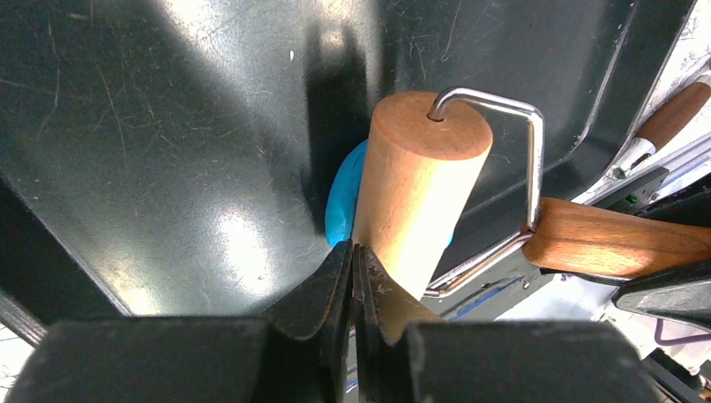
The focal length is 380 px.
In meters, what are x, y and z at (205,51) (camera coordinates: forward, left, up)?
(0.115, 0.045, 0.045)

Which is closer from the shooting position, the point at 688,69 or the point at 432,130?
the point at 432,130

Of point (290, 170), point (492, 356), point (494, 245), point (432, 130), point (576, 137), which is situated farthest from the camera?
point (576, 137)

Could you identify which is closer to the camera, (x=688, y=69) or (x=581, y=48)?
(x=581, y=48)

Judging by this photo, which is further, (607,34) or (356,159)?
(607,34)

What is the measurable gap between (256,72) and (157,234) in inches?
2.72

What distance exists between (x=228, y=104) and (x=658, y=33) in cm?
25.9

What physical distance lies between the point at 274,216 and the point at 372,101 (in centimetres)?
6.4

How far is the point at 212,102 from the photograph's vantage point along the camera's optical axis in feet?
0.41

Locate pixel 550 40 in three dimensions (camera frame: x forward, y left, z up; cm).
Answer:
(20.1, -10.4, 8.6)

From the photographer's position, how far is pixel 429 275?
0.526 ft

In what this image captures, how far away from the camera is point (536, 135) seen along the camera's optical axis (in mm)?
124

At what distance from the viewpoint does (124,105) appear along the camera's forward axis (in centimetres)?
11.1

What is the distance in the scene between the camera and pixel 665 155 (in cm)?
43.3

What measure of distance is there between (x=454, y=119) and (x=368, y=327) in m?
0.08

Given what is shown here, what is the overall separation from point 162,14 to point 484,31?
0.436 ft

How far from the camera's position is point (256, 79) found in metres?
0.13

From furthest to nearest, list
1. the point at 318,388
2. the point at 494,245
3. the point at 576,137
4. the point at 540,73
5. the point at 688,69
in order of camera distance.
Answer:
the point at 688,69
the point at 576,137
the point at 494,245
the point at 540,73
the point at 318,388

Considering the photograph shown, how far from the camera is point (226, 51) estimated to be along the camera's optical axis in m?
0.12

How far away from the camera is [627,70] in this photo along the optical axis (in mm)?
249

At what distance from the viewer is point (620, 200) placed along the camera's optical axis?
39.8 centimetres

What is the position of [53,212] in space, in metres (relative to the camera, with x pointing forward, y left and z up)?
(0.116, 0.093, -0.004)
